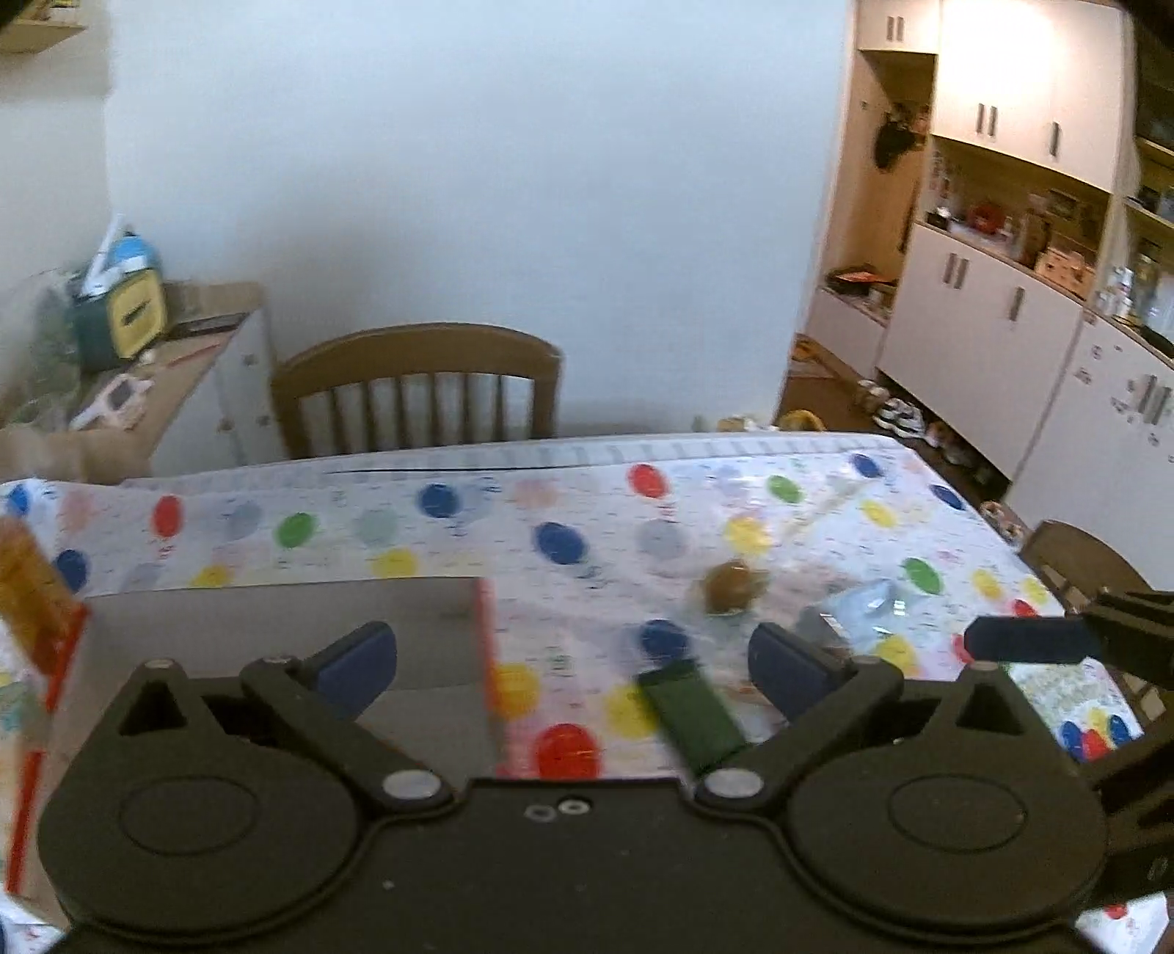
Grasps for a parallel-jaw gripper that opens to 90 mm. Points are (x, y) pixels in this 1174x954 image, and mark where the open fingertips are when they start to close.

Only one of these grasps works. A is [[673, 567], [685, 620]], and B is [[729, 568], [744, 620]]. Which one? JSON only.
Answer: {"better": "B", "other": "misses"}

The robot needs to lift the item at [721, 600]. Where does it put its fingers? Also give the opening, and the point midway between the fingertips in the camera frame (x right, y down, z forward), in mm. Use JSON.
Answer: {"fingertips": [[680, 590], [782, 596]], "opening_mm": 89, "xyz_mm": [127, 77, 434]}

